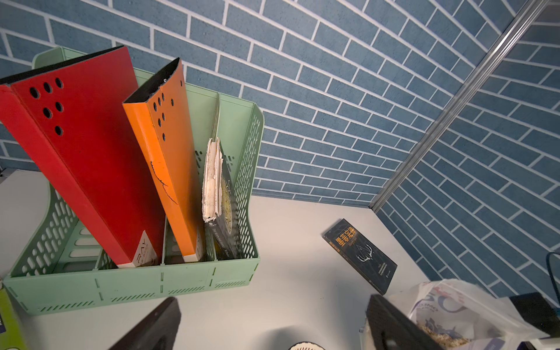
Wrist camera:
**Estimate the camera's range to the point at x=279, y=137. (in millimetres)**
564

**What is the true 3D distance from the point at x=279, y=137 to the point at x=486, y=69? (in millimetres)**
646

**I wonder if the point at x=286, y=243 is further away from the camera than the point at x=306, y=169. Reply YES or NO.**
NO.

